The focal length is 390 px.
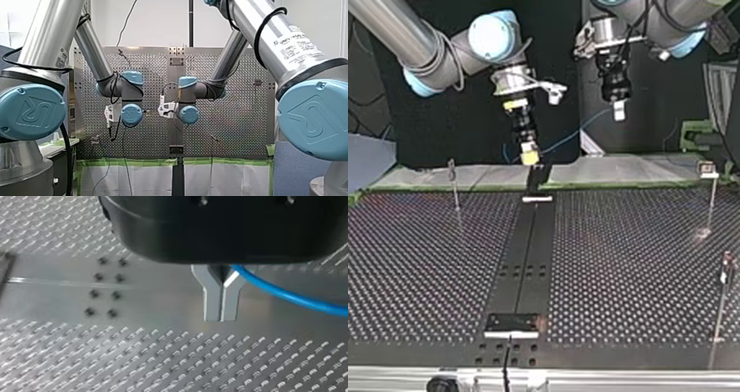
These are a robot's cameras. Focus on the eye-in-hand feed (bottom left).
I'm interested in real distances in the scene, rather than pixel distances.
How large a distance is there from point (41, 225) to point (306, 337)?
43.5 centimetres

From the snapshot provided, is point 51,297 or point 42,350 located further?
point 51,297

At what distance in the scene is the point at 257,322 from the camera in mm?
516

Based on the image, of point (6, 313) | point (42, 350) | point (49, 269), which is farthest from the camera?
point (49, 269)

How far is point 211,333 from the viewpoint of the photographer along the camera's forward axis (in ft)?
1.665

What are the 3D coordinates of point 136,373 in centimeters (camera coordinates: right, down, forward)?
(-4.5, 9.7, 47.8)

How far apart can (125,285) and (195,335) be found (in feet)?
0.418

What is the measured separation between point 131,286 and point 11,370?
0.611 feet

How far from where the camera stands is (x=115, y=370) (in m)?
0.482

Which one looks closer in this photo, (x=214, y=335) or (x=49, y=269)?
(x=214, y=335)

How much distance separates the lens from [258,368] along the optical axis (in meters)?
0.479

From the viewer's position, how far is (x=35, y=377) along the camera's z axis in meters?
0.481

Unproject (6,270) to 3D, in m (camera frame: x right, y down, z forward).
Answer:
(-0.240, -0.033, 0.575)

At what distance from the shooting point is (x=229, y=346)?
496 mm

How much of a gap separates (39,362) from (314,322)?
356 millimetres

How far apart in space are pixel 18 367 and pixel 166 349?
182mm

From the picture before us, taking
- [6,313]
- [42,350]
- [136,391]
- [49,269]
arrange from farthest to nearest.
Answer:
[49,269] → [6,313] → [42,350] → [136,391]

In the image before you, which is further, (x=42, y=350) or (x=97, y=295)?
(x=97, y=295)

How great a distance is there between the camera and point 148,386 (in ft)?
1.537

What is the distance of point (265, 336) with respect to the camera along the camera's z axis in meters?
0.503

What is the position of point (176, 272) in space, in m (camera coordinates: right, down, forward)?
(0.004, -0.032, 0.568)

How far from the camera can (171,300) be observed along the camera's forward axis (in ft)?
1.770

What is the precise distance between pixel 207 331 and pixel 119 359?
0.117 meters
